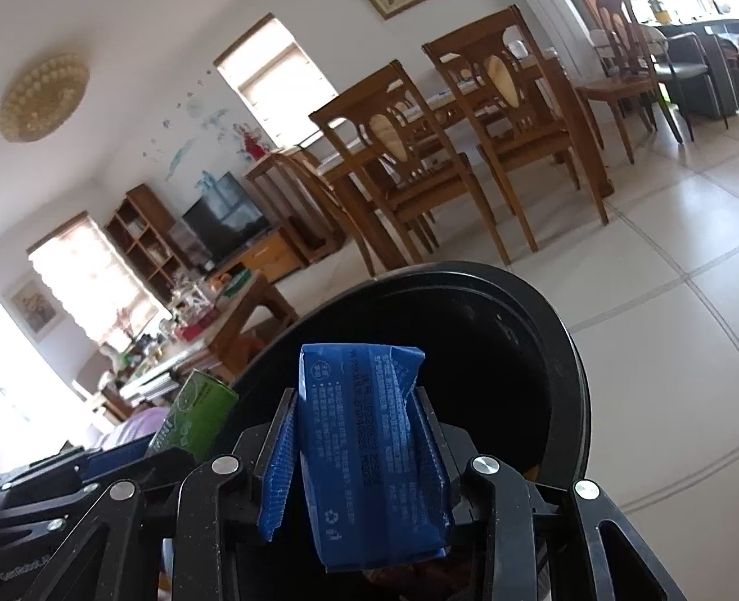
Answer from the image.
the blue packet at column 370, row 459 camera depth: 10.2 centimetres
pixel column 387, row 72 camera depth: 109.4 centimetres
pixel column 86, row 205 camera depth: 343.8 centimetres
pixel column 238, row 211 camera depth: 335.8 centimetres
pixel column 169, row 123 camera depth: 314.4 centimetres
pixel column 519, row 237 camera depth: 162.8 centimetres
